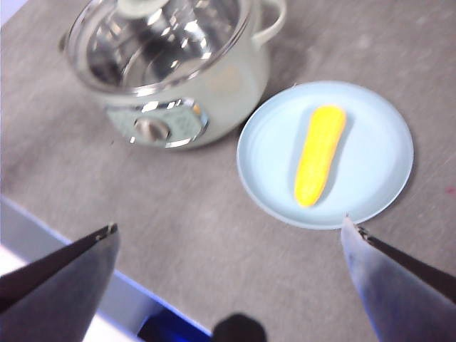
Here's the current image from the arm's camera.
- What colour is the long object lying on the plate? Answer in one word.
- Yellow
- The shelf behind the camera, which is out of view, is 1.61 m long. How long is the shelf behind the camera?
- The shelf behind the camera is 1.61 m long.
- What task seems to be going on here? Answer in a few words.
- Moving food between plate and pot
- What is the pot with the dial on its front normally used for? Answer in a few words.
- Cooking food
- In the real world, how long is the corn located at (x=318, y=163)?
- Around 12.8 cm.
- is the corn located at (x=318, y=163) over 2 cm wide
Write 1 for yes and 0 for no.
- 1
